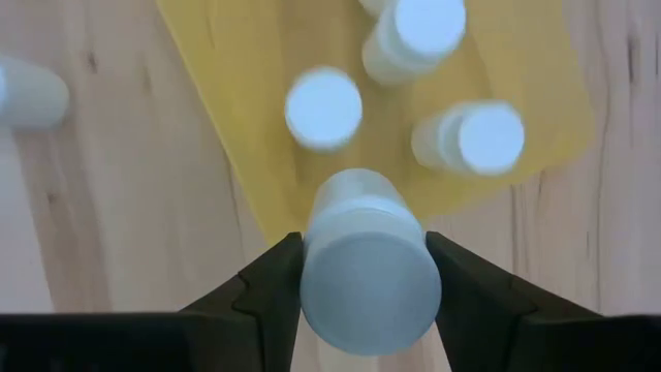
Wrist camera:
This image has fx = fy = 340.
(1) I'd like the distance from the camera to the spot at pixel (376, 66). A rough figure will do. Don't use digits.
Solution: eight inches
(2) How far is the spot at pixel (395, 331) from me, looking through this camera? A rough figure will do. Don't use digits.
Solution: three inches
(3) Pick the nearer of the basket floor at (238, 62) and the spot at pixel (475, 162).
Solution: the spot at pixel (475, 162)
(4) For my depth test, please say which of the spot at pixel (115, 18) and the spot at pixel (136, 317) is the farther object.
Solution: the spot at pixel (115, 18)
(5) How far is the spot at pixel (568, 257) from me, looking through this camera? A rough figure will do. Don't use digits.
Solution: ten inches
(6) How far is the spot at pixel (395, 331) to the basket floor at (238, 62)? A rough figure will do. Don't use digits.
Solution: eight inches
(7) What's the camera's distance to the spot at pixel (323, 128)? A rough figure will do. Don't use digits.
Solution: six inches
